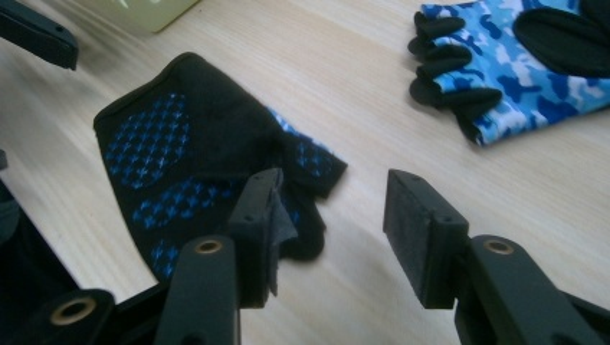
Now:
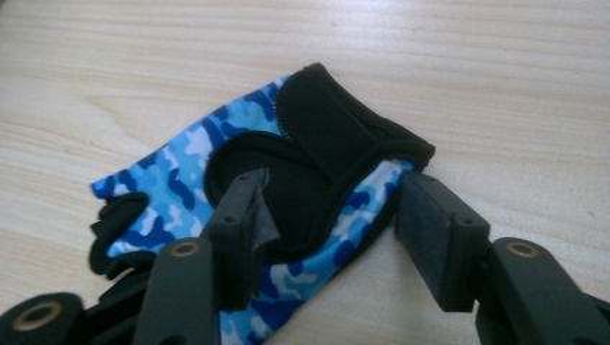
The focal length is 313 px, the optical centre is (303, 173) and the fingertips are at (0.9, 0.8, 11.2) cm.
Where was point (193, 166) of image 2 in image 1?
[506, 15]
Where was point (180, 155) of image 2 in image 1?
[493, 8]
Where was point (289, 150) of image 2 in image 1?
[584, 28]
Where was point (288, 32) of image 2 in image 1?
out of view
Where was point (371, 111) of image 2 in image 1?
out of view
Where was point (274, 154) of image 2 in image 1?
[565, 30]
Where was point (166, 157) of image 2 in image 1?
[481, 6]
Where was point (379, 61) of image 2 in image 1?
out of view
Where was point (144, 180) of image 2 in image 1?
[463, 13]
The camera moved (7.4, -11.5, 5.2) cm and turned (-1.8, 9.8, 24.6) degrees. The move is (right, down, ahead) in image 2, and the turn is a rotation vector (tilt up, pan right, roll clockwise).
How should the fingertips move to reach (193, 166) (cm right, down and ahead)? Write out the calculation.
Same point in image 1: (506, 15)
Lens distortion: small
Corrected for the turn = (506, 15) rotated by (1.8, -9.8, -24.6) degrees = (363, -42)
Parallax in y = -42 - 166 = -208 px
Pixels from centre = -42 - 173 = -215 px
Depth = (focal length * move down - pixels from centre * move ahead) / parallax = (313 * (-11.5) - (-215) * 5.2) / (-208) = (-3599.5 - (-1118)) / (-208) = -2481.5 / (-208) = 11.9 cm
Right of the camera = (x - centre x) * depth / focal length = (193 - 303) * 11.9 / 313 = -4.2 cm
Down from the camera = (y - centre y) * depth / focal length = (166 - 173) * 11.9 / 313 = -0.3 cm
Offset = (right, down, depth) - fingertips = (-4.2, -0.3, 11.9) - (0.9, 0.8, 11.2) = (-5.1, -1.1, 0.7) cm
Between the fingers? no
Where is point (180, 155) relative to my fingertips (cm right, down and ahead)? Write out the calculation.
Same point in image 1: (493, 8)
Lens distortion: small
Corrected for the turn = (493, 8) rotated by (1.8, -9.8, -24.6) degrees = (349, -44)
Parallax in y = -44 - 155 = -199 px
Pixels from centre = -44 - 173 = -217 px
Depth = (focal length * move down - pixels from centre * move ahead) / parallax = (313 * (-11.5) - (-217) * 5.2) / (-199) = (-3599.5 - (-1128.4)) / (-199) = -2471.1 / (-199) = 12.4 cm
Right of the camera = (x - centre x) * depth / focal length = (180 - 303) * 12.4 / 313 = -4.9 cm
Down from the camera = (y - centre y) * depth / focal length = (155 - 173) * 12.4 / 313 = -0.7 cm
Offset = (right, down, depth) - fingertips = (-4.9, -0.7, 12.4) - (0.9, 0.8, 11.2) = (-5.8, -1.5, 1.2) cm
Between the fingers? no
